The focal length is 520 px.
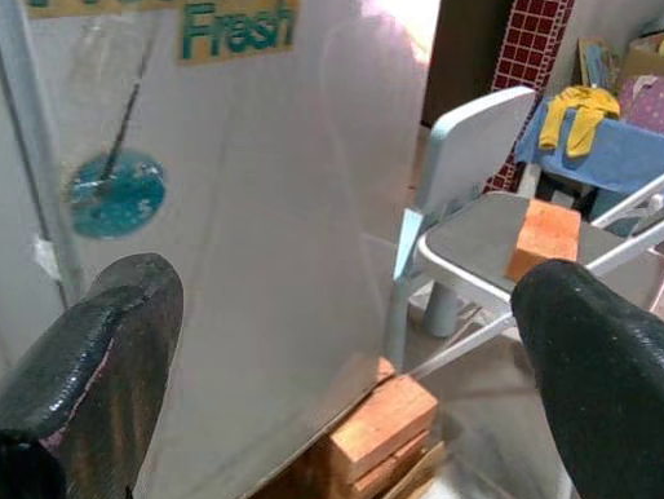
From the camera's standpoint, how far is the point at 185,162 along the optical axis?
0.389 metres

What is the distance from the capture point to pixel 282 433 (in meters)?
0.683

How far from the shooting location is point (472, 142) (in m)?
0.891

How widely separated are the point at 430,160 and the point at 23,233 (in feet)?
1.966

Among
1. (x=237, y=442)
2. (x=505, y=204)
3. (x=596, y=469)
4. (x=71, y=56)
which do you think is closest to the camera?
(x=596, y=469)

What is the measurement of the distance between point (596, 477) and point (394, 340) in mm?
979

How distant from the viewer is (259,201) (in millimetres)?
468

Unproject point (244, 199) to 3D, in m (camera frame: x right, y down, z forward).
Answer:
(-0.077, -0.044, 0.454)

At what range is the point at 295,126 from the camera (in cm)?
46.6

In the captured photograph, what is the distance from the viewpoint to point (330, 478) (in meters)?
0.821

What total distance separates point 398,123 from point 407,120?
1.9 centimetres

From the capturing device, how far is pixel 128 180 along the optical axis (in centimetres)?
36.0

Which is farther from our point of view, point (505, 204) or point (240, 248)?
point (505, 204)

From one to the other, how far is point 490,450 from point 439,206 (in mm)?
475

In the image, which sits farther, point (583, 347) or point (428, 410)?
point (428, 410)

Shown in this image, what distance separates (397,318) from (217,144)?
0.690m

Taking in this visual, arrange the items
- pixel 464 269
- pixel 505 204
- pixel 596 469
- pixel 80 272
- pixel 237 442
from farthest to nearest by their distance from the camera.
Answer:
1. pixel 505 204
2. pixel 464 269
3. pixel 237 442
4. pixel 80 272
5. pixel 596 469

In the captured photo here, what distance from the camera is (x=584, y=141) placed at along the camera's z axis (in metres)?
1.566

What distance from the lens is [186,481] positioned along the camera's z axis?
1.855 feet

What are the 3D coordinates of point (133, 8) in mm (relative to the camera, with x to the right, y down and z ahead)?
(-122, -148, 316)

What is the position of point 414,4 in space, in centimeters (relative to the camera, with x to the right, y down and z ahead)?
(8.2, -24.8, 53.5)

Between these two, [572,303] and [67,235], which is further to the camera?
[67,235]

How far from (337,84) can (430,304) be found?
0.796 meters
